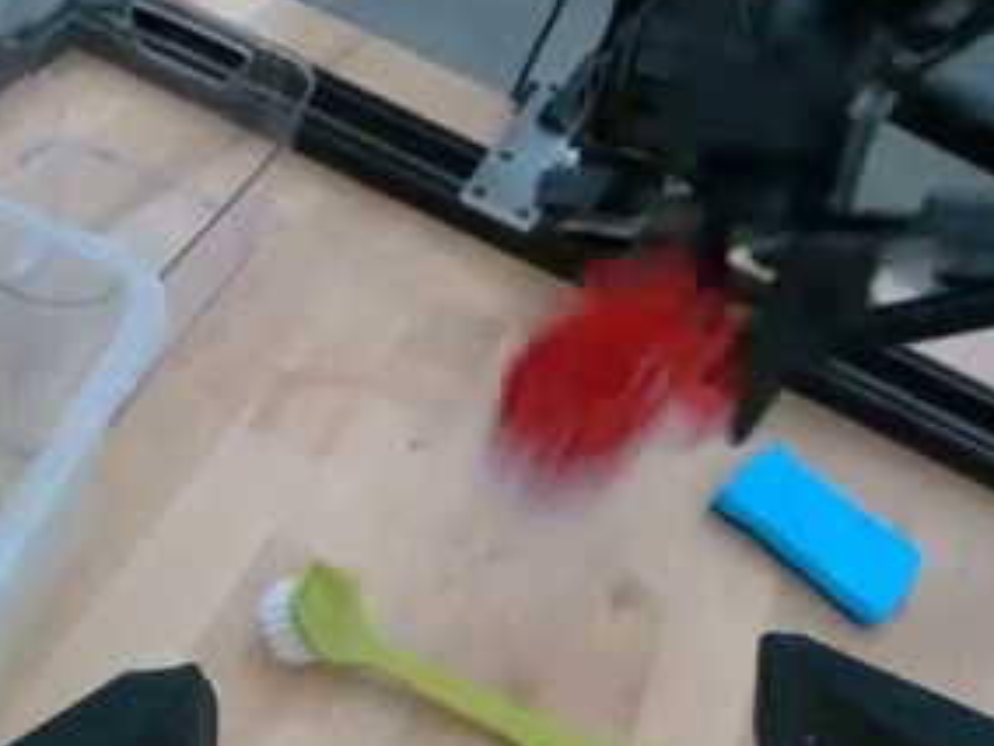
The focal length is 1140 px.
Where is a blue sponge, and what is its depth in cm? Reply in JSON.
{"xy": [775, 502], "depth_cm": 61.0}
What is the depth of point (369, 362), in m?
0.626
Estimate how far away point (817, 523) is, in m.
0.607
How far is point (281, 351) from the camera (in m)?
0.615
